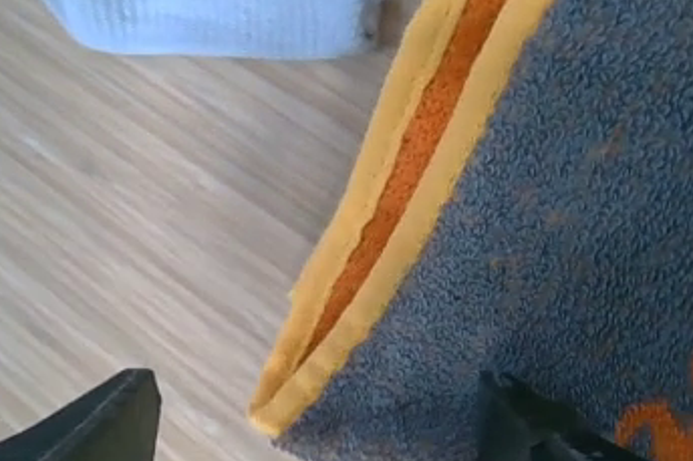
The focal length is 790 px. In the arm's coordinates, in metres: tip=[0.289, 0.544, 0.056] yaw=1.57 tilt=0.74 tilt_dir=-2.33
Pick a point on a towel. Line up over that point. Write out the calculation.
Towel: pixel (657, 188)
Spot straight below the gripper: (328, 372)
Gap right in the picture ~ 0.052 m
Gap up in the picture ~ 0.043 m
Picture right, in the arm's axes = (cos(yaw), sin(yaw)) = (cos(1.57), sin(1.57)) = (0.001, 1.000)
Picture up, in the arm's axes = (-sin(yaw), cos(yaw)) = (-1.000, 0.001)
Move = gap right * picture right + gap up * picture up = 0.052 * (0.001, 1.000) + 0.043 * (-1.000, 0.001) = (-0.043, 0.052) m
New position = tip + move = (0.289, 0.544) + (-0.043, 0.052) = (0.246, 0.596) m
Distance to move = sqrt((-0.043)**2 + 0.052**2) = 0.067 m
Lined up before moving (within 0.02 m)? 0.067 >= 0.02, so no
